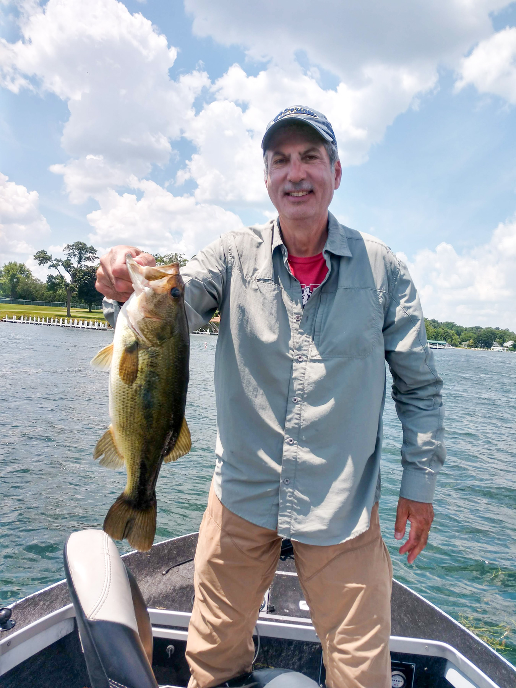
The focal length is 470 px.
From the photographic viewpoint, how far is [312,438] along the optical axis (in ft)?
8.46

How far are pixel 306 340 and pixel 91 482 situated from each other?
36.2ft

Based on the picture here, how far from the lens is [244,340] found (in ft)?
8.68

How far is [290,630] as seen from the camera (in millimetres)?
3342

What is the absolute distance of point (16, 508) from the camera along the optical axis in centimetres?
1028

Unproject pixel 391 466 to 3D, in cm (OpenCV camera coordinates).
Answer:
(426, 389, 1498)

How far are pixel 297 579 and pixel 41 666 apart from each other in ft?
6.70

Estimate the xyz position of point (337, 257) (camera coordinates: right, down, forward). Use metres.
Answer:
(0.47, -0.51, 2.77)

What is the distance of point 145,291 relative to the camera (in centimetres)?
220

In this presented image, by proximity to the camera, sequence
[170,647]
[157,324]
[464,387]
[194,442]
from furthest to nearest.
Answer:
[464,387] → [194,442] → [170,647] → [157,324]

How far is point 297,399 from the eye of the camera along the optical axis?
8.51ft

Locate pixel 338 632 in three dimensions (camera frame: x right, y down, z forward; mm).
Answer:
(434, 1566, 2557)

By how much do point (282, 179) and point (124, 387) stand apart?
1.50 m

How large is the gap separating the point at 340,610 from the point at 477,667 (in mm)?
1299

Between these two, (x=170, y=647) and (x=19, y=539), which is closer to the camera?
(x=170, y=647)

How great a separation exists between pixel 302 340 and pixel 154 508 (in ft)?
3.81

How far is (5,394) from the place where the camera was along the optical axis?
2019cm

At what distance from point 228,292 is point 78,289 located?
5795cm

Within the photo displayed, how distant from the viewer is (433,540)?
10.0 meters

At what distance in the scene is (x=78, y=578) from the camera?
2.07 metres

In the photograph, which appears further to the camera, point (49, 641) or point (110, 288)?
point (49, 641)

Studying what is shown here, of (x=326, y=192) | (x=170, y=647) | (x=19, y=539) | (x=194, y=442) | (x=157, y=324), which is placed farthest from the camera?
(x=194, y=442)

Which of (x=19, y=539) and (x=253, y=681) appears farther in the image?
(x=19, y=539)
